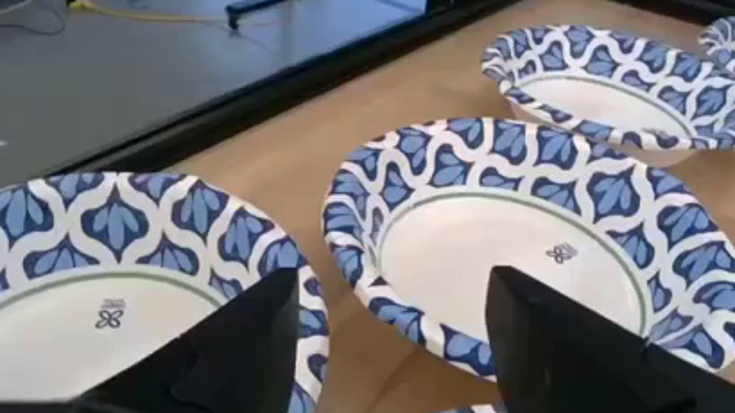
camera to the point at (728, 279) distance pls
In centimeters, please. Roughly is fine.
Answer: 25 cm.
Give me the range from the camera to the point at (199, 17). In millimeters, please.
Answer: 2646 mm.
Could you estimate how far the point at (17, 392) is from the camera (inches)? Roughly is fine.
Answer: 9 in.
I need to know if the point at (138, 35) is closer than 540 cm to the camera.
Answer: Yes.
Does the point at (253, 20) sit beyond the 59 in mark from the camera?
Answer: Yes.
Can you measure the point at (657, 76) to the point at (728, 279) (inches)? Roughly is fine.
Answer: 10 in.
